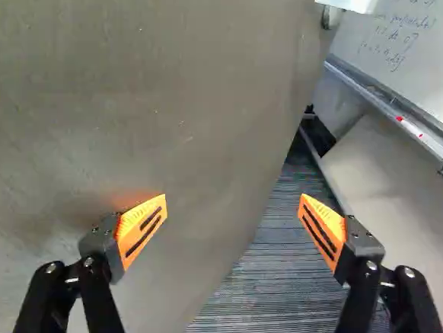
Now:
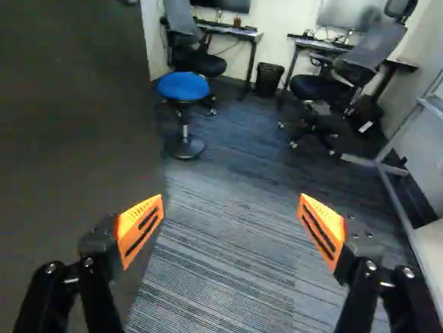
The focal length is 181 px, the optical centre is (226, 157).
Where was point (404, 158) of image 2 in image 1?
[312, 105]
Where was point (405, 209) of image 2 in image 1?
[315, 143]
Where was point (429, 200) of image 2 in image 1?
[330, 130]
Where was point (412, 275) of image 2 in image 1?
on the gripper
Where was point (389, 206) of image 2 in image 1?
[303, 145]
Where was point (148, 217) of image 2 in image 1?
on the gripper
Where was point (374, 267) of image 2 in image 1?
on the gripper
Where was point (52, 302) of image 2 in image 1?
on the gripper
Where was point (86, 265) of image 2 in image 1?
on the gripper
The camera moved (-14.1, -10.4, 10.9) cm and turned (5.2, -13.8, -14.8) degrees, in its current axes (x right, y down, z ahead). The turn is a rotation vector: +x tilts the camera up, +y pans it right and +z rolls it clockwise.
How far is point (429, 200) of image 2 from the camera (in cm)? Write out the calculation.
In image 1: (330, 130)
Lens distortion: too large to triangulate
Depth by eye ≈ 124.5 cm
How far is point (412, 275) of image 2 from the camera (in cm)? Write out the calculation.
In image 1: it moves with the camera, so can't triangulate
Depth by eye ≈ 9.5 cm
